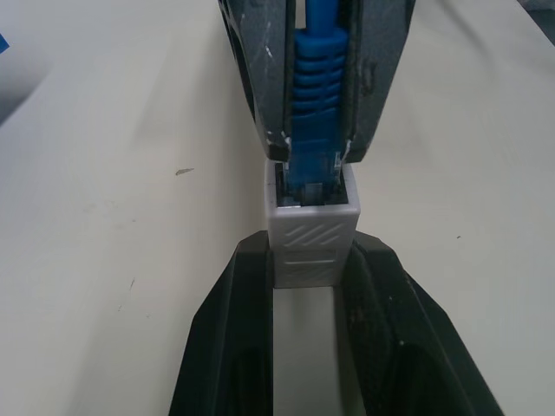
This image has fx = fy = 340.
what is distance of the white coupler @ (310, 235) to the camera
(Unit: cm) Close to 8 cm.
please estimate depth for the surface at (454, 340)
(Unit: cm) 6 cm from the camera.
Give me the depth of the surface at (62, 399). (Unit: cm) Around 9 cm.
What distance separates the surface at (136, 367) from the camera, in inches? About 4 in from the camera.
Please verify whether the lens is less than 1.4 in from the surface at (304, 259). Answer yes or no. No
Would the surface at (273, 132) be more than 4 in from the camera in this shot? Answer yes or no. No
